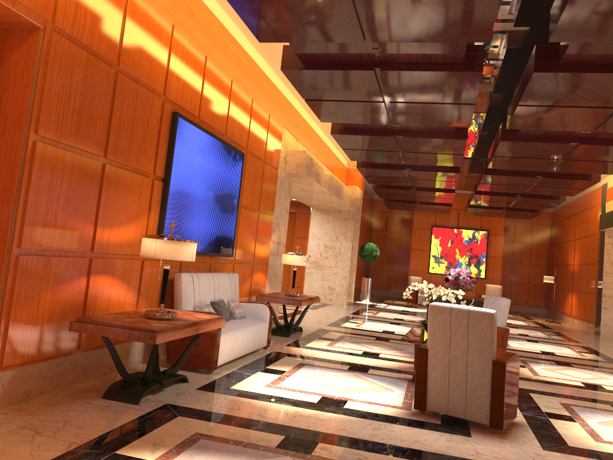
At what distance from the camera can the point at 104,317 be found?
412 cm

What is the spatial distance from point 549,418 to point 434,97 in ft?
12.0

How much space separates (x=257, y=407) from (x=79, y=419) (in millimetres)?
1337

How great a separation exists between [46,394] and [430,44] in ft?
14.7

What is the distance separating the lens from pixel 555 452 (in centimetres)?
387

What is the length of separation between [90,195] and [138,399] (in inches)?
65.0

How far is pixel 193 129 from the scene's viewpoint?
19.2 feet

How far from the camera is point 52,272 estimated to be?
3.95 metres

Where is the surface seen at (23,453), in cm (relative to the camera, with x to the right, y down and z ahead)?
(-156, 134, 292)

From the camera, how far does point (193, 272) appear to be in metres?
5.80

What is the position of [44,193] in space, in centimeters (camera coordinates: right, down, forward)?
(-188, -11, 381)

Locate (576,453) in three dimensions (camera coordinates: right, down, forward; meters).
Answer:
(1.98, 1.80, 3.89)

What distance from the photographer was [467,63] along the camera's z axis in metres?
5.45

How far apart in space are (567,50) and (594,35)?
22.2 inches

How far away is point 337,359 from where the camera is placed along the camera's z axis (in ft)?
22.0

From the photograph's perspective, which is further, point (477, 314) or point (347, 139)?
point (347, 139)

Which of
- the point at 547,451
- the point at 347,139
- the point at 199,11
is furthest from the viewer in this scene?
the point at 347,139

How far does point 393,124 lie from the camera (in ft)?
26.5

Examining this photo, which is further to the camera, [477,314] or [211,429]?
[477,314]

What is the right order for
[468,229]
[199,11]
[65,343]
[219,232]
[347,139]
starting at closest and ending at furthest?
[65,343] < [199,11] < [219,232] < [347,139] < [468,229]

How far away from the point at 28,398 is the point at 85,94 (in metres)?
2.31

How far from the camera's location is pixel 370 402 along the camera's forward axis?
4.74 metres

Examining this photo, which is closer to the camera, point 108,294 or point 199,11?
point 108,294
